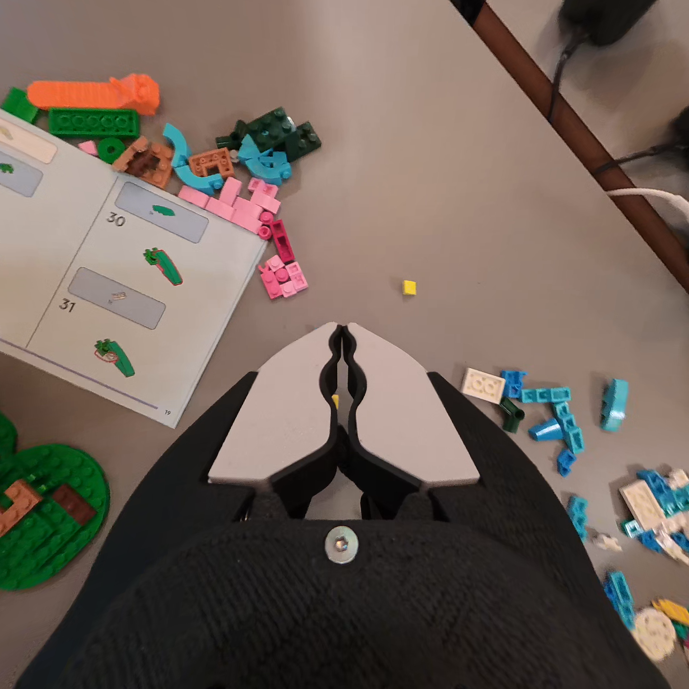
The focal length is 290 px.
The camera sees the white plate at (483,385) at a depth of 17.9cm.
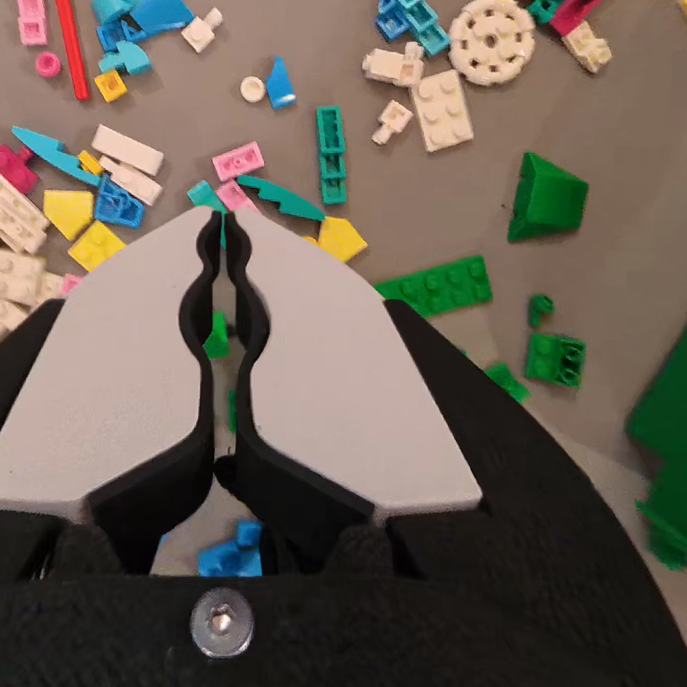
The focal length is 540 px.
The camera sees the pink plate at (238,161) at a depth of 17.4cm.
